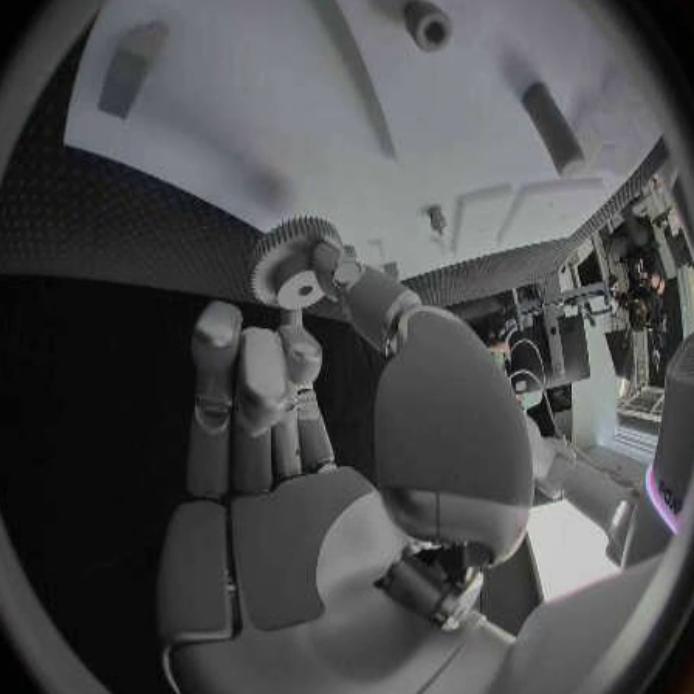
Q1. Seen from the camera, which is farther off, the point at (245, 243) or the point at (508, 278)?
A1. point at (508, 278)

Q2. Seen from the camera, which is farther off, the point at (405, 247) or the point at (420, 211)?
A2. point at (405, 247)

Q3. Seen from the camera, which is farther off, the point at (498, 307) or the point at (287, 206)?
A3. point at (498, 307)

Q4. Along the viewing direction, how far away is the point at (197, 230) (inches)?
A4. 5.3

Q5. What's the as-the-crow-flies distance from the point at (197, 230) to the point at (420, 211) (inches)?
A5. 7.6

